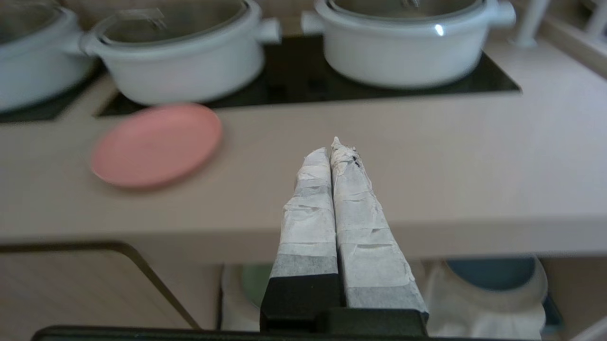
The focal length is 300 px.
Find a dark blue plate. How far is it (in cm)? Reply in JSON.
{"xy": [490, 272], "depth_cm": 68.1}
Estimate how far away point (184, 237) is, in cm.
36.0
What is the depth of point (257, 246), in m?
0.367
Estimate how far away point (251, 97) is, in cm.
56.5
